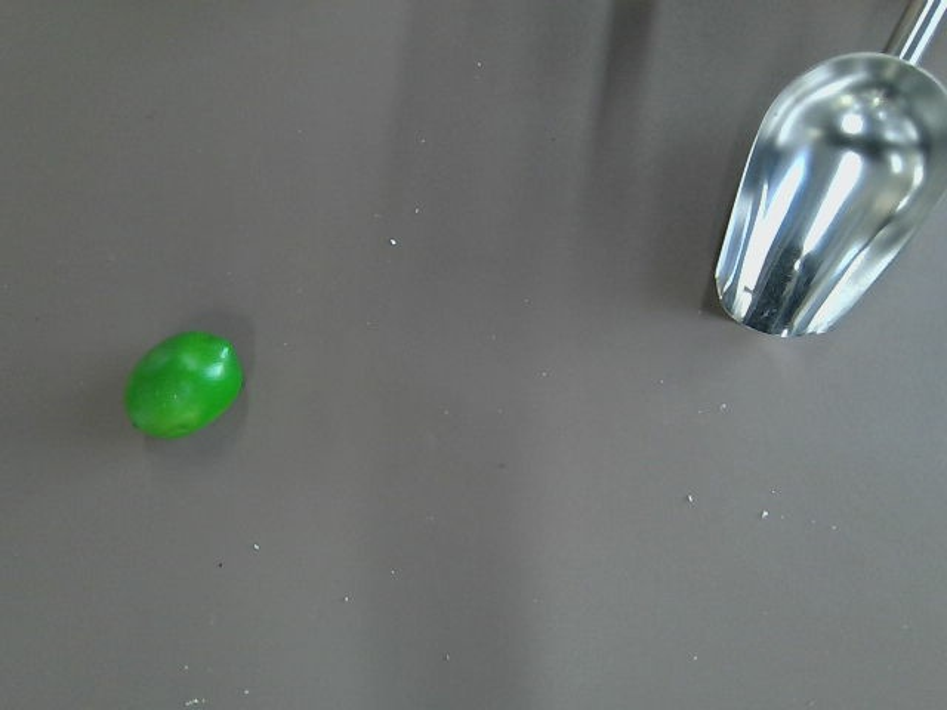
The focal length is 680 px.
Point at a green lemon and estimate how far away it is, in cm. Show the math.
Position in the image: (185, 380)
Endpoints: (127, 411), (236, 357)
Size in the image = sqrt((236 - 127)**2 + (411 - 357)**2) = 122 px
Physical size ~ 6.6 cm
Depth = focal length * physical size / size in the image = 680 * 6.6 / 122 = 36.8 cm
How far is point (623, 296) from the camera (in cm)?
39.3
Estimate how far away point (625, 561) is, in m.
0.384
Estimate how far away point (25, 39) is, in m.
0.443
